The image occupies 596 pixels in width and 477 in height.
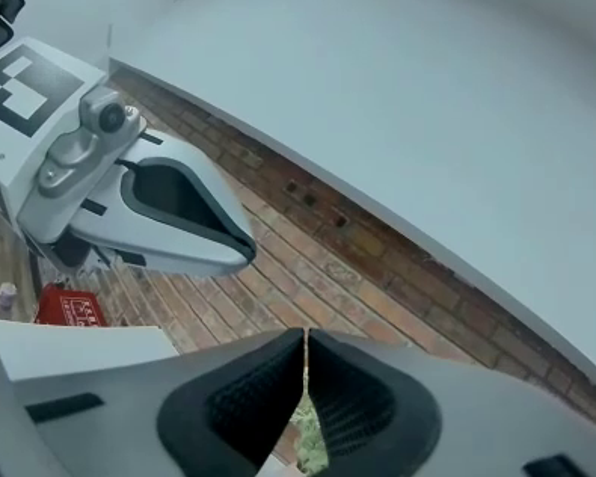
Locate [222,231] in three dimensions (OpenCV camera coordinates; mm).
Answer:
(-47, -4, 139)

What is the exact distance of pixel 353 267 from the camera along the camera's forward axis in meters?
0.596

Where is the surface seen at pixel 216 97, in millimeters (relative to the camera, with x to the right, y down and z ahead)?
(-298, -501, 704)

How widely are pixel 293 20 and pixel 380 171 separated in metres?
0.888

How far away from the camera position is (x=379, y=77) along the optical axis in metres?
0.569

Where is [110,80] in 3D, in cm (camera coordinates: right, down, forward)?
(-164.3, -131.3, 137.7)

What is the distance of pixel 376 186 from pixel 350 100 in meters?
0.287

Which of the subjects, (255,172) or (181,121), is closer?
(255,172)

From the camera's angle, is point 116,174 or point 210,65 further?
point 210,65

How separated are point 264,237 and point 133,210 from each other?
564 millimetres

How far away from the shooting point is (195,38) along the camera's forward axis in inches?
36.20

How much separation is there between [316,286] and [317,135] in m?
0.403

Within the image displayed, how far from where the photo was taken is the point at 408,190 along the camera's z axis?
0.471 metres

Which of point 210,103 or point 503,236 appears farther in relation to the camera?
point 210,103

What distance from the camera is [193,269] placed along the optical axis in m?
0.126

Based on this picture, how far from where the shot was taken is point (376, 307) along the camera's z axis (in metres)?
0.559

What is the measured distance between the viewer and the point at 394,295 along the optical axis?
21.84 inches

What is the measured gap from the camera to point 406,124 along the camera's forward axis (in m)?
0.510

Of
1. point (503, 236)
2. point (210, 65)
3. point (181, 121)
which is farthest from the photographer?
point (181, 121)

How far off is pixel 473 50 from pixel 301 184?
2.652ft

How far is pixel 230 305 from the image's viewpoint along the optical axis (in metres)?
0.647

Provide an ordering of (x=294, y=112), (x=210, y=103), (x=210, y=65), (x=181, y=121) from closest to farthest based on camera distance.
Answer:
(x=294, y=112) → (x=210, y=103) → (x=210, y=65) → (x=181, y=121)

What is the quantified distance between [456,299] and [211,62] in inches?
48.81
